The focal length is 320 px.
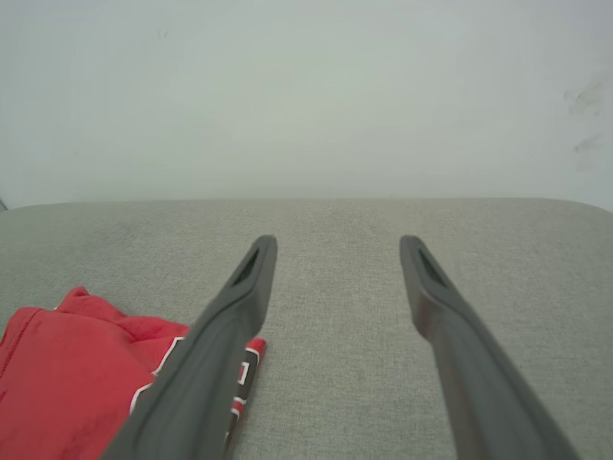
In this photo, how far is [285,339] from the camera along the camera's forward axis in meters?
0.273

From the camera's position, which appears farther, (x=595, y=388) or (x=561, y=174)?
(x=561, y=174)

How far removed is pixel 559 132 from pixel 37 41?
3.318 feet

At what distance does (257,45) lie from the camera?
21.50 inches

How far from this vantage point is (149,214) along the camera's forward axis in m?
0.514

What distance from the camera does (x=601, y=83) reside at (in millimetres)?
459

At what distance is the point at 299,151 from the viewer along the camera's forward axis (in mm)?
640

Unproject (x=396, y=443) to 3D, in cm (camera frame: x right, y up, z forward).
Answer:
(5.9, -14.2, 20.1)

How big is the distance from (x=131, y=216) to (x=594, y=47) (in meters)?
0.788

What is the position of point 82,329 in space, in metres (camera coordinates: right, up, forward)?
(-0.184, -0.082, 0.268)

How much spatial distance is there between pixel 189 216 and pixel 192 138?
0.258 m

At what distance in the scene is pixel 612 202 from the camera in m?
0.559

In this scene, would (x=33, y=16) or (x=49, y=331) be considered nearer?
(x=49, y=331)

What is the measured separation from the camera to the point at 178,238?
42.9 cm

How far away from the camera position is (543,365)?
0.223 metres

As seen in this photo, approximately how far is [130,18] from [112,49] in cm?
7.3

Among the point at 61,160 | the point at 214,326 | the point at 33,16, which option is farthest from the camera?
the point at 61,160

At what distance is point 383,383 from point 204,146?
598mm

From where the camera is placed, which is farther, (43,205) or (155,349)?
(43,205)

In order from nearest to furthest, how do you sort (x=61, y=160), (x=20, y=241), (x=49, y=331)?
(x=49, y=331) → (x=20, y=241) → (x=61, y=160)

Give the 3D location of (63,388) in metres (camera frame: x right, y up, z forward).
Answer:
(-0.174, -0.114, 0.232)

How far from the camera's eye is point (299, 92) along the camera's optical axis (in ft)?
1.886

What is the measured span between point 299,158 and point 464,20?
37.0 cm
